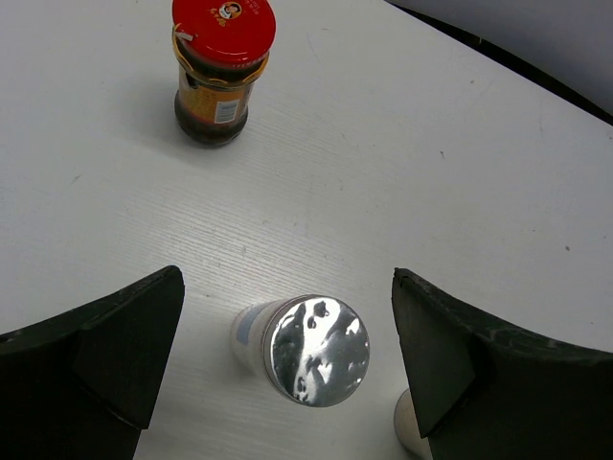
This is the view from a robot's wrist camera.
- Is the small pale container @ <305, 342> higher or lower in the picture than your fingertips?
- Lower
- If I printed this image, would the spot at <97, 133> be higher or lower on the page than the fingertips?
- Higher
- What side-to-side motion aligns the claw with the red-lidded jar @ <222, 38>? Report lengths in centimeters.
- Left 4.4 cm
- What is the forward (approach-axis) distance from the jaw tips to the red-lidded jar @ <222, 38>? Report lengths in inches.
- 6.3 in
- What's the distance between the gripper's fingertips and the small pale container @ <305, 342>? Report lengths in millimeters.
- 60 mm
